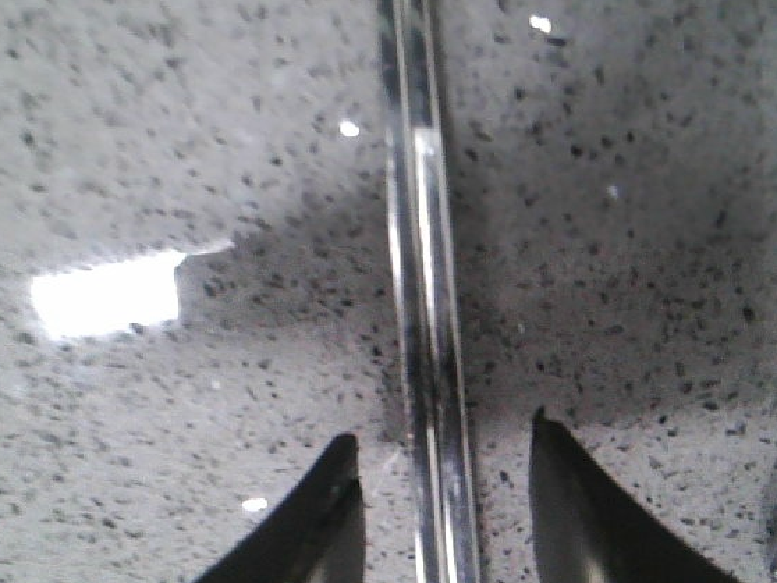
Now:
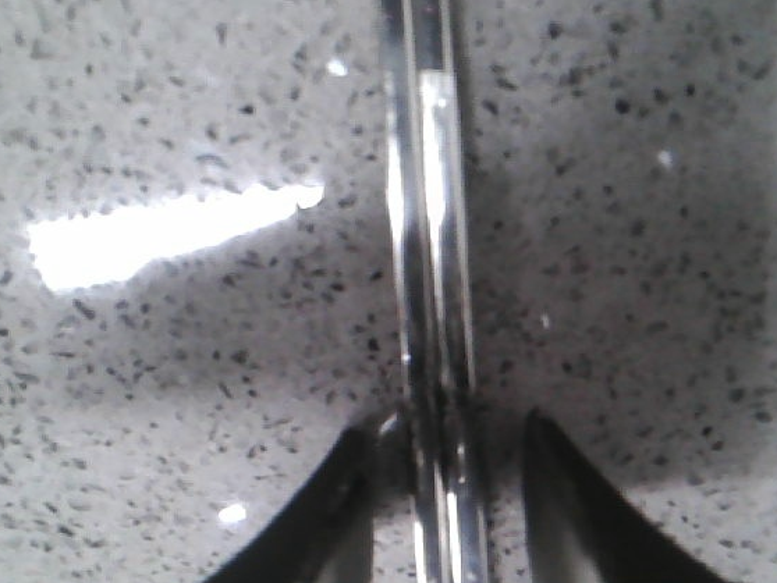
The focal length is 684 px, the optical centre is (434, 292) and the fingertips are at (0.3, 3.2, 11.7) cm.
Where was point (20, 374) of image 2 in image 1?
[78, 384]
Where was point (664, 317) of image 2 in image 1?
[620, 322]
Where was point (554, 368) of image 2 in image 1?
[530, 367]
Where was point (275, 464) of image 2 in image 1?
[292, 457]
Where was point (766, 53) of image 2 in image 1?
[689, 107]
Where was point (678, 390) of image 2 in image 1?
[636, 384]
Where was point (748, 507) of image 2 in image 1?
[704, 487]
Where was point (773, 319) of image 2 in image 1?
[712, 321]
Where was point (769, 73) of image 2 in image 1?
[692, 121]
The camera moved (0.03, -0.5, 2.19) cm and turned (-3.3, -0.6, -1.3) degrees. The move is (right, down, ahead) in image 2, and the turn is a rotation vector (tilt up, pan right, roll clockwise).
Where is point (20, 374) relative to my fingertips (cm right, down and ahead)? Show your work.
Match in image 1: (78, 384)
Lens distortion: small
With the camera's turn undone = (78, 384) rotated by (3.3, 0.6, 1.3) degrees = (88, 336)
Parallax in x = 88 - 20 = 68 px
Pixels from centre = 88 - 434 = -346 px
Depth = (focal length * move right - pixels from centre * move ahead) / parallax = (684 * 0.03 - (-346) * 2.19) / 68 = (20.52 - (-757.74)) / 68 = 778.26 / 68 = 11.4 cm
Right of the camera = (x - centre x) * depth / focal length = (20 - 434) * 11.4 / 684 = -6.9 cm
Down from the camera = (y - centre y) * depth / focal length = (374 - 292) * 11.4 / 684 = 1.4 cm
Offset = (right, down, depth) - fingertips = (-6.9, 1.4, 11.4) - (0.3, 3.2, 11.7) = (-7.2, -1.8, -0.3) cm
Would closing now pinch that exact spot? no
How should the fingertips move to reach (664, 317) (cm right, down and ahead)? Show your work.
Match in image 1: (620, 322)
Lens distortion: small
With the camera's turn undone = (620, 322) rotated by (3.3, 0.6, 1.3) degrees = (627, 287)
Parallax in x = 627 - 664 = -37 px
Pixels from centre = 627 - 434 = 193 px
Depth = (focal length * move right - pixels from centre * move ahead) / parallax = (684 * 0.03 - 193 * 2.19) / (-37) = (20.52 - 422.67) / (-37) = -402.15 / (-37) = 10.9 cm
Right of the camera = (x - centre x) * depth / focal length = (664 - 434) * 10.9 / 684 = 3.7 cm
Down from the camera = (y - centre y) * depth / focal length = (317 - 292) * 10.9 / 684 = 0.4 cm
Offset = (right, down, depth) - fingertips = (3.7, 0.4, 10.9) - (0.3, 3.2, 11.7) = (3.4, -2.8, -0.8) cm
Would closing now pinch that exact spot? no
